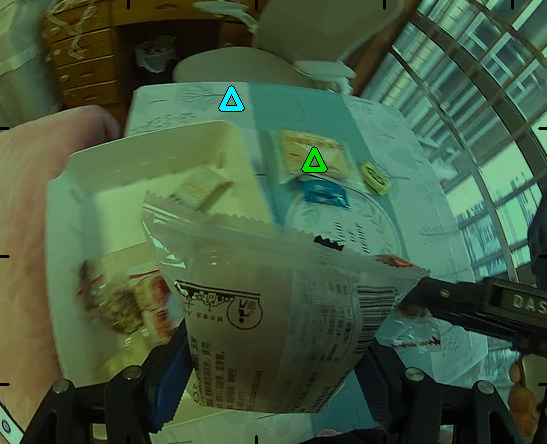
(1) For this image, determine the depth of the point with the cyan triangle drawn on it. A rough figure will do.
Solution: Around 478 millimeters
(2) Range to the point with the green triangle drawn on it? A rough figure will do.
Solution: Around 398 millimeters
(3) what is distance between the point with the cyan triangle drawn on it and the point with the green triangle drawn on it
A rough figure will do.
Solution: Around 222 millimeters
